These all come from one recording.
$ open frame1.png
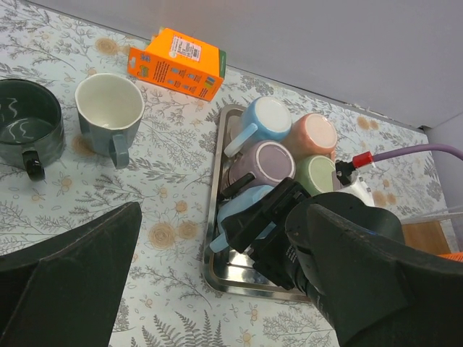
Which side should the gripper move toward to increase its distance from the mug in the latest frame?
right

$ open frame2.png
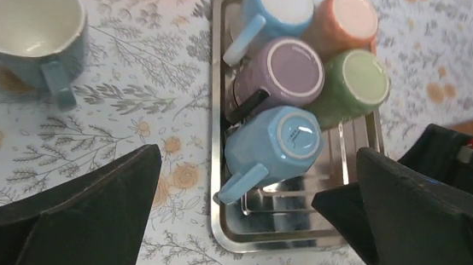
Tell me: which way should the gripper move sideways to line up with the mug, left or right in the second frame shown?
left

